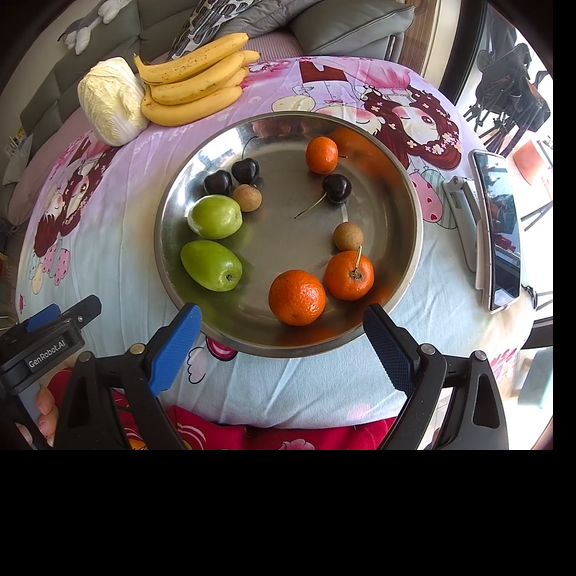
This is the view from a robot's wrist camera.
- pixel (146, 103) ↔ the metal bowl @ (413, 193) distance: 38.5 centimetres
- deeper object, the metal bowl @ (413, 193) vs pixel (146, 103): Pixel (146, 103)
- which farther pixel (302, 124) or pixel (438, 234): Pixel (302, 124)
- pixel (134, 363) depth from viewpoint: 5.5 centimetres
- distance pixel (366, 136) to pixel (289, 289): 16.4 centimetres
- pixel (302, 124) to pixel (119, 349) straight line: 31.5 centimetres
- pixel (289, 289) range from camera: 13.7 centimetres
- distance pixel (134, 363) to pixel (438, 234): 24.1 centimetres
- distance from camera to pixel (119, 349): 15.7 centimetres
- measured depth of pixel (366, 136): 18.0 centimetres
